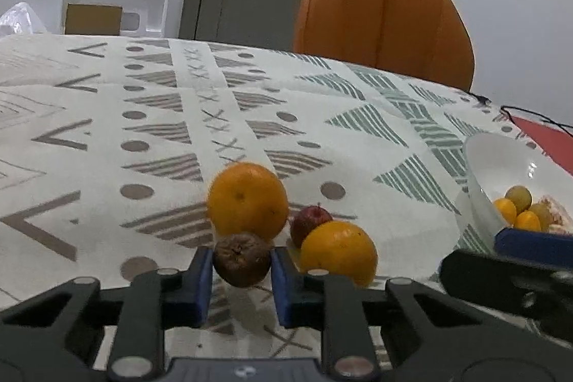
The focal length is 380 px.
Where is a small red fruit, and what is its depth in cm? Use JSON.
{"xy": [317, 212], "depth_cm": 20.6}
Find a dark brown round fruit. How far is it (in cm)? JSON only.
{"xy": [240, 256], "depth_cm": 13.8}
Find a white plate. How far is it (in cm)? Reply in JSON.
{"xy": [501, 162], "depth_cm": 30.2}
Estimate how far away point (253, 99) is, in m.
0.334
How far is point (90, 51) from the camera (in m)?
0.371
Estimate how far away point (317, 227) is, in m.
0.183
